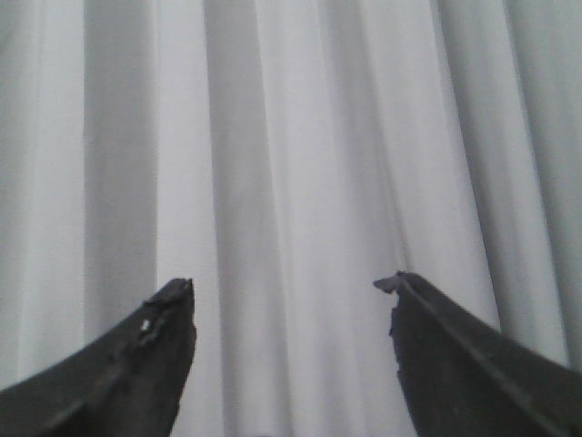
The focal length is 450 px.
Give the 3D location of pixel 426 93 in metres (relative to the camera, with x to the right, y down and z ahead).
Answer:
(0.195, -0.155, 0.655)

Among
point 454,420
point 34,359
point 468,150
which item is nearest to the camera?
point 454,420

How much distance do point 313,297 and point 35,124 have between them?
0.46 m

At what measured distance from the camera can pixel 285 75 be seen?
2.154 ft

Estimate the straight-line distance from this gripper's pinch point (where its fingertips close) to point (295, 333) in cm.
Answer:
54.6

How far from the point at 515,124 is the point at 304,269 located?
0.38m

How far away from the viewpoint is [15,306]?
2.037 ft

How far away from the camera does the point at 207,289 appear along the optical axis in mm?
619

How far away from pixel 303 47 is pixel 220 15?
13.1 cm

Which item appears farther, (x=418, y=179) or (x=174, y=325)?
(x=418, y=179)

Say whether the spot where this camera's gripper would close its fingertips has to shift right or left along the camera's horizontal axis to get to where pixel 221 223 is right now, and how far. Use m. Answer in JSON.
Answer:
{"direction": "left", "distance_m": 0.099}

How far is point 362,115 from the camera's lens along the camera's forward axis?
64.4 centimetres

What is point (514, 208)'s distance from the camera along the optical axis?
66.9cm

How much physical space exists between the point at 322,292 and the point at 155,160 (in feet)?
1.00

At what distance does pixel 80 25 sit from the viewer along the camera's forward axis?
0.63 m

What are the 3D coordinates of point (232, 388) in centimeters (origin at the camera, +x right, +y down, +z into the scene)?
(-8.2, 25.8, 62.0)

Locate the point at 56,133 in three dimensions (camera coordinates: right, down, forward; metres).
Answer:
(-0.320, -0.091, 0.616)

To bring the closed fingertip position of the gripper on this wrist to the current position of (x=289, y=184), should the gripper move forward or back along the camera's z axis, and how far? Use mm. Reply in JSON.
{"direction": "forward", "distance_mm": 528}

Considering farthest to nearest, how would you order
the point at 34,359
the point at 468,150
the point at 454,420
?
the point at 468,150 > the point at 34,359 > the point at 454,420

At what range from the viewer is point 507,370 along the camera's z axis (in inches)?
2.72

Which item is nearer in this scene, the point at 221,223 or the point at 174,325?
the point at 174,325

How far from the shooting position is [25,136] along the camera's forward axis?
2.114 feet

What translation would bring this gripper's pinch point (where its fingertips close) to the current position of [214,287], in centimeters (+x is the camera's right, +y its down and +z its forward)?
(-10.7, 8.7, 50.3)

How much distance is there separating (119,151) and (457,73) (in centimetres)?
52.1

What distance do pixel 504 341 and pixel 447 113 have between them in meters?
0.61

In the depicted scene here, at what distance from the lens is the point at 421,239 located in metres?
0.66

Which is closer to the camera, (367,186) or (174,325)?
(174,325)
